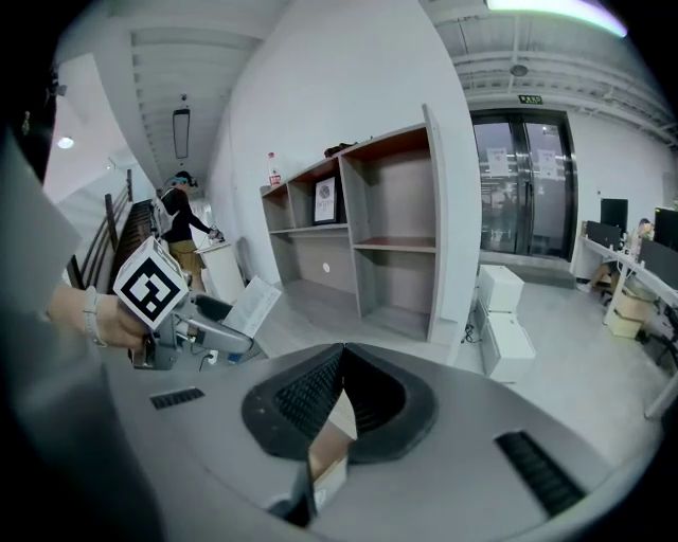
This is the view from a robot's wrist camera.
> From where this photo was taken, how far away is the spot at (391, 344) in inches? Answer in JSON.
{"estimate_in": 17.4}
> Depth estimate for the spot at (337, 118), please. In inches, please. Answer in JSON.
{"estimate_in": 20.1}
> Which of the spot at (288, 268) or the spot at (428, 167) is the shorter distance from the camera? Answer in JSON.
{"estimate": "spot at (428, 167)"}
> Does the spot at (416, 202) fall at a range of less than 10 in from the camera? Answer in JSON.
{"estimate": false}
